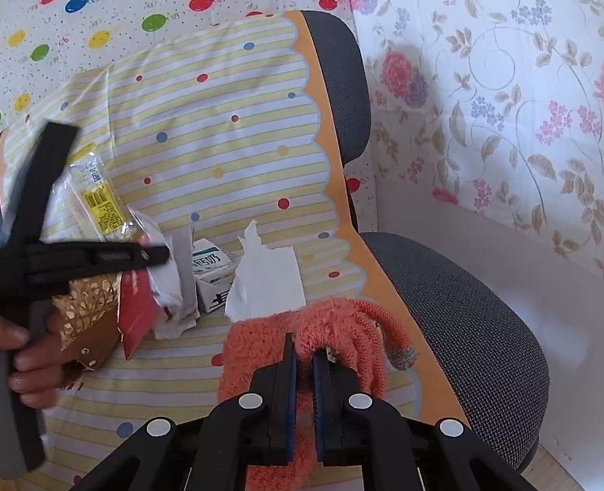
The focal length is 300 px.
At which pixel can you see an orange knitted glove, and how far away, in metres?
[333,327], 0.110 metres

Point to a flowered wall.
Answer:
[539, 87]

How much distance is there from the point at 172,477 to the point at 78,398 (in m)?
0.212

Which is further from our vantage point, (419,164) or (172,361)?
(419,164)

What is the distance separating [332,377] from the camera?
90 mm

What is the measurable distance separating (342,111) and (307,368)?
1.150ft

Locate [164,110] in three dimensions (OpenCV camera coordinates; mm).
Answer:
(-182, -185, 336)

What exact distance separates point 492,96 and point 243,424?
538mm

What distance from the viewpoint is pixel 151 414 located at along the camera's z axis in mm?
169

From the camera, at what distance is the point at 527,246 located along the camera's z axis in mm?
398

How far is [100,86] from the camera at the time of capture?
31.2cm

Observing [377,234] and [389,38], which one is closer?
[377,234]

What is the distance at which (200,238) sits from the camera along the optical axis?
0.391m

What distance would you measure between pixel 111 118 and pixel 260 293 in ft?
1.050

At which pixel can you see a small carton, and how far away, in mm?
(211, 274), 283 mm

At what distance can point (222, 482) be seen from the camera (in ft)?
0.150

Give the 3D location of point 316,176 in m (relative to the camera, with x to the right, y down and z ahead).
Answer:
(0.020, -0.093, 0.388)

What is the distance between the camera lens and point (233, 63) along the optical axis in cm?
33.9

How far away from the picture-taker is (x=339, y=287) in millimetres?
283

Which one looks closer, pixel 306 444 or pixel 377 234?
pixel 306 444

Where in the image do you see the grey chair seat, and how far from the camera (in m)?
(467,317), 0.202 m
